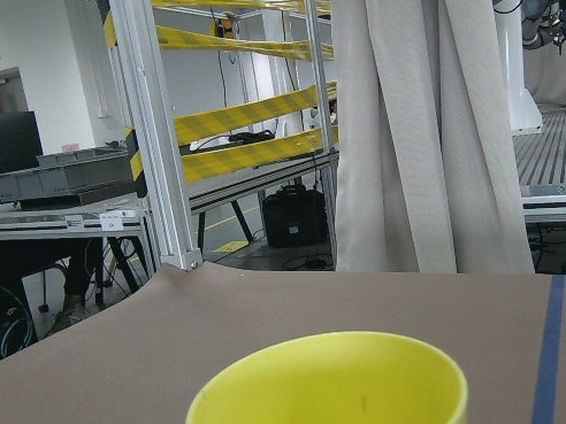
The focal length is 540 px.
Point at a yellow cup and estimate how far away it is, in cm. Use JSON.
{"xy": [345, 413], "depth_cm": 17.3}
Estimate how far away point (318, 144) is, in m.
2.287
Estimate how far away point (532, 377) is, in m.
0.301
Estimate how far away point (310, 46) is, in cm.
225.9
